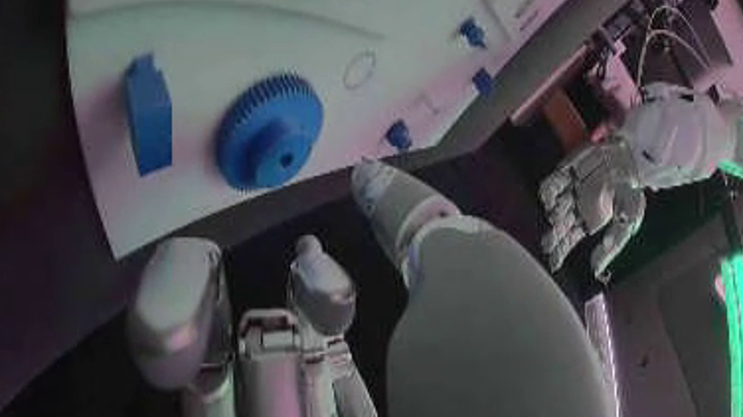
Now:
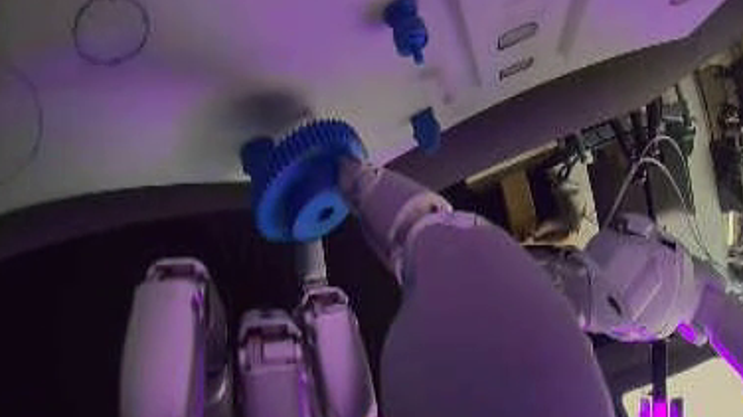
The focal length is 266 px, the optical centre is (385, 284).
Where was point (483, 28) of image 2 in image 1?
[506, 13]
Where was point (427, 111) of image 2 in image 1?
[482, 71]
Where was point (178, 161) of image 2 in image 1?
[355, 145]
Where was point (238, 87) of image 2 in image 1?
[396, 91]
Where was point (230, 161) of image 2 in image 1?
[378, 141]
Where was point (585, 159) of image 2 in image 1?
[616, 50]
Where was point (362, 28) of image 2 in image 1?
[451, 41]
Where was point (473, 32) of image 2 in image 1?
[502, 17]
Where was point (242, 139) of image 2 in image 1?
[388, 123]
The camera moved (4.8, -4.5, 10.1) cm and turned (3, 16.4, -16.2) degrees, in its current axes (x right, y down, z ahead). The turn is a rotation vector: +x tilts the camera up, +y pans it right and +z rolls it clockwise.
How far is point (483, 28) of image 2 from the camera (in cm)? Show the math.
Match in image 1: (506, 13)
Lens distortion: too large to triangulate
Depth by eye ~ 10.3 cm
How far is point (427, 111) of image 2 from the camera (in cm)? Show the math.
Match in image 1: (482, 71)
Lens distortion: too large to triangulate
Depth by eye ~ 18.6 cm
